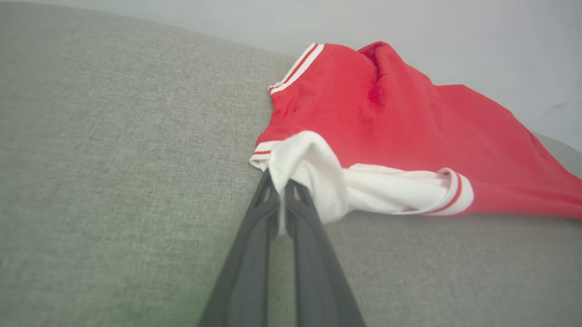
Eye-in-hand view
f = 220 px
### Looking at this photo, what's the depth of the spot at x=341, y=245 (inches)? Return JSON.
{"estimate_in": 5.4}

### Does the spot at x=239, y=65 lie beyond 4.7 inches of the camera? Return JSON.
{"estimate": true}

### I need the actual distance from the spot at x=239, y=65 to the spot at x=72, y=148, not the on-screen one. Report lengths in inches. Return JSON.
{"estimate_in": 6.4}

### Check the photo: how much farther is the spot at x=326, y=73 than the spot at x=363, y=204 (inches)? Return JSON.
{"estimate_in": 3.9}

